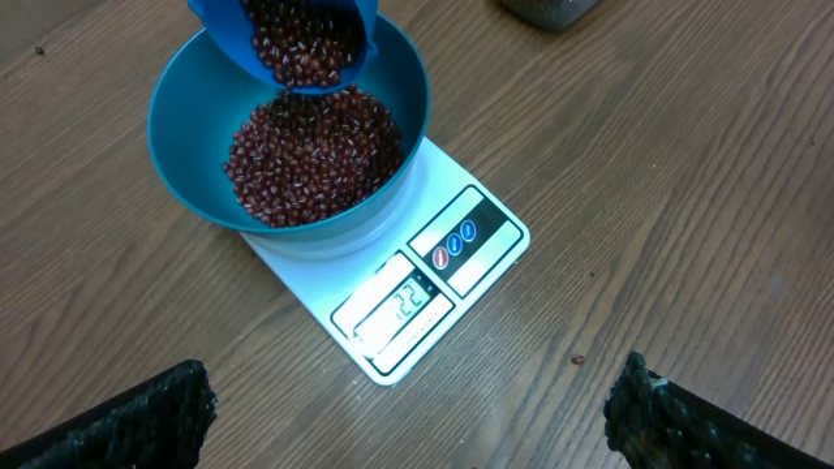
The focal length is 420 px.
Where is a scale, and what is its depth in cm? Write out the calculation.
Position in the image: (386, 280)
Edge pixels: (312, 315), (467, 172)
Span in the image = √((467 - 312)² + (315 - 172)²) = 211 px
Real span ≈ 15.2 cm
Depth = focal length × real span / span in the image = 420 × 15.2 / 211 = 30.3 cm
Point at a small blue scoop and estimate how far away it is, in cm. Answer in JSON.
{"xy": [236, 31], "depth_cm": 22.7}
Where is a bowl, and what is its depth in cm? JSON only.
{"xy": [206, 93], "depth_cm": 28.5}
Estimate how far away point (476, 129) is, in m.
0.357
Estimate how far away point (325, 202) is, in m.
0.278
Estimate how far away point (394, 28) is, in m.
0.263
